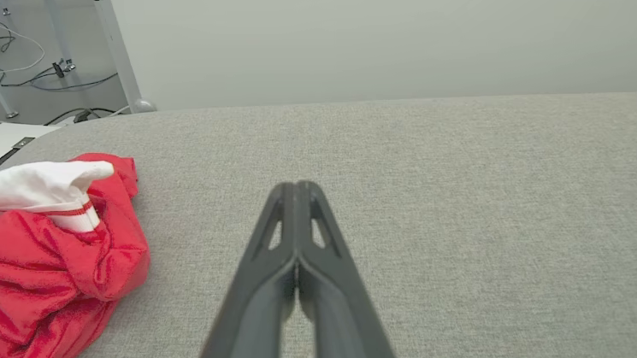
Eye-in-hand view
What's the additional depth of the point at (233, 120) compared with the point at (197, 219), in centimetres?
12.7
What's the additional depth of the point at (538, 120) compared with the point at (598, 325), in centimetres?
17.4
What's the additional depth of the point at (79, 78) compared with the point at (522, 219), in centimetres?
111.0
I'm wondering how far the point at (598, 325) is from the point at (522, 219). (Unit: centimetres)
8.3
